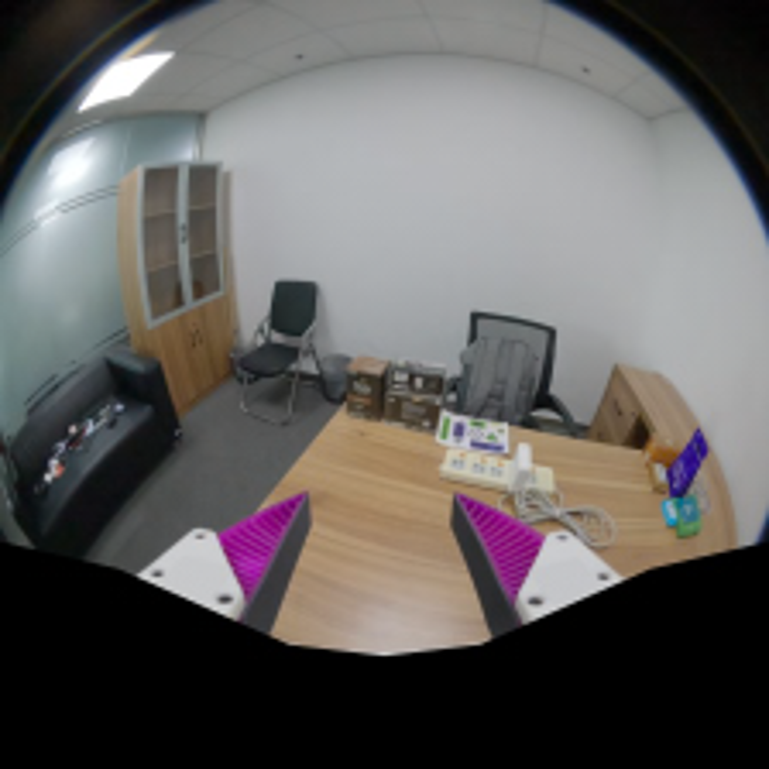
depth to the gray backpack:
114 centimetres.
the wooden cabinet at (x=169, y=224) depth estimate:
130 centimetres.
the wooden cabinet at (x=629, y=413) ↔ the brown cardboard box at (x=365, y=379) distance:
119 centimetres.
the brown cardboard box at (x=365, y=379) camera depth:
74 centimetres.
